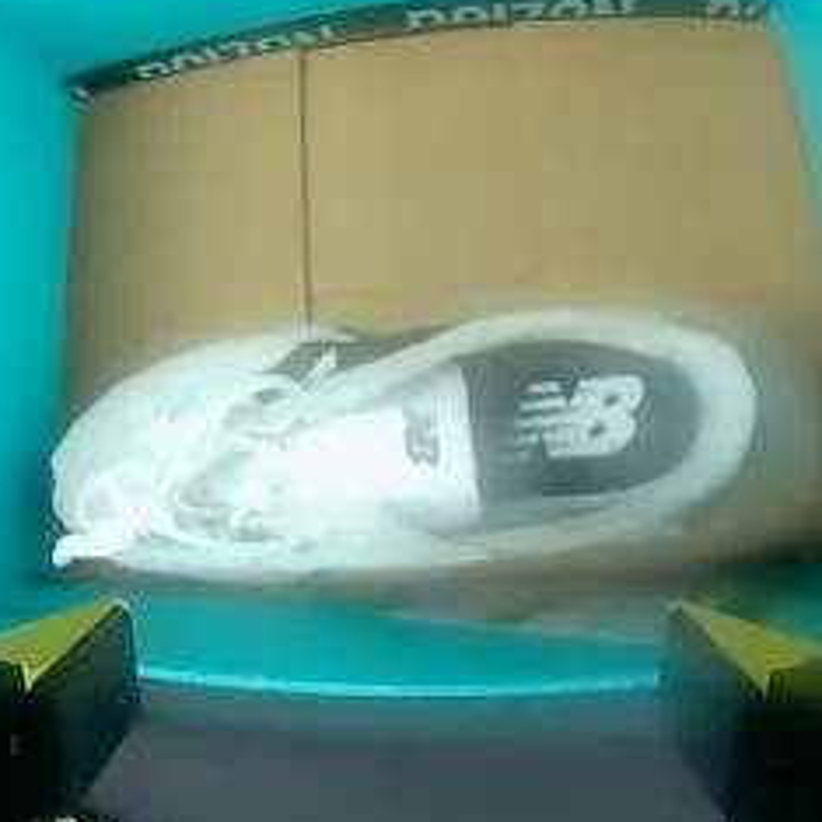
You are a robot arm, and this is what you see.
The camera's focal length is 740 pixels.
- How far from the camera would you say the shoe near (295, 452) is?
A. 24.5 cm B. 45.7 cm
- A
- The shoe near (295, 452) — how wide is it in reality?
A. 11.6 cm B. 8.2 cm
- B
